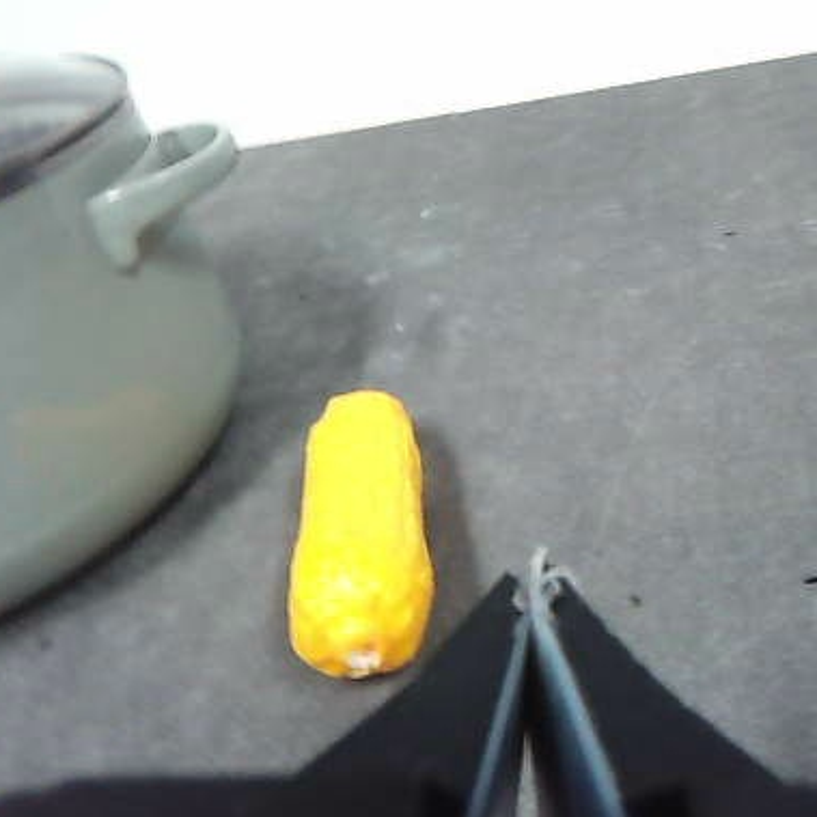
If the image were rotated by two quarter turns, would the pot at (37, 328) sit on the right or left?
Right.
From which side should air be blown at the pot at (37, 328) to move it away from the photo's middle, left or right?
Right.
